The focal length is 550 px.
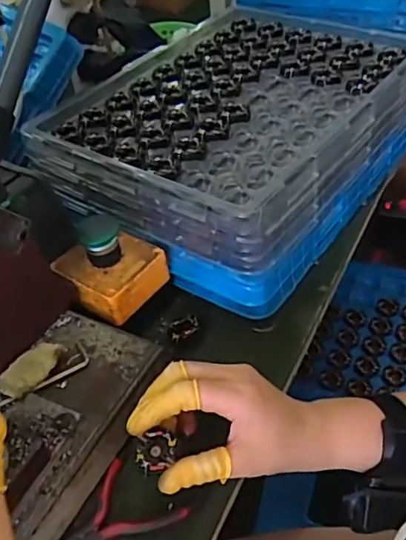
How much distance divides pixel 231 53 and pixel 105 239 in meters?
0.321

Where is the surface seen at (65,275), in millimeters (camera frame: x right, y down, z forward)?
(-117, 5, 471)

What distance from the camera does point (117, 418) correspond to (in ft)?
1.268

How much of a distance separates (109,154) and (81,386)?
216 millimetres

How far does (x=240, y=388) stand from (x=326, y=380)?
15.86 inches

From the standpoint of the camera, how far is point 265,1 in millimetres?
926

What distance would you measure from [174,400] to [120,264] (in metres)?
0.156

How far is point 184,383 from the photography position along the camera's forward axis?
36.1 cm

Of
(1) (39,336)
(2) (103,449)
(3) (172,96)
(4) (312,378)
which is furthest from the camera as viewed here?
(4) (312,378)

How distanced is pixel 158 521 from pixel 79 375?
0.117 metres

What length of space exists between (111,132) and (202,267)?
0.164 metres

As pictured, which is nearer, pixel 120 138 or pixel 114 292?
pixel 114 292

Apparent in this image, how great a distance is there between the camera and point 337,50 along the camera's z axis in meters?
0.625

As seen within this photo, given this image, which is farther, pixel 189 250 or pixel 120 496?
pixel 189 250

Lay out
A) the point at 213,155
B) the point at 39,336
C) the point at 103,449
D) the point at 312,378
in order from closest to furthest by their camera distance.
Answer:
the point at 103,449, the point at 39,336, the point at 213,155, the point at 312,378

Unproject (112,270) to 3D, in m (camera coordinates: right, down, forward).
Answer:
(-0.076, 0.001, 0.468)

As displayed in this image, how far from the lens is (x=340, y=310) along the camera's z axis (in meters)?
0.816

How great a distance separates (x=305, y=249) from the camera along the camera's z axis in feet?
1.635

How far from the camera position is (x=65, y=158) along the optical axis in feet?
1.672

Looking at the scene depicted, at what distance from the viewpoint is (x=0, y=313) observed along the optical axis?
0.433 meters

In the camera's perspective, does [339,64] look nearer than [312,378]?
Yes

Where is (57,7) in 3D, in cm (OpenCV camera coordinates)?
(-15.3, -27.6, 58.9)

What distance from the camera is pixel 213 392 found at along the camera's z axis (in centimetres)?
35.8
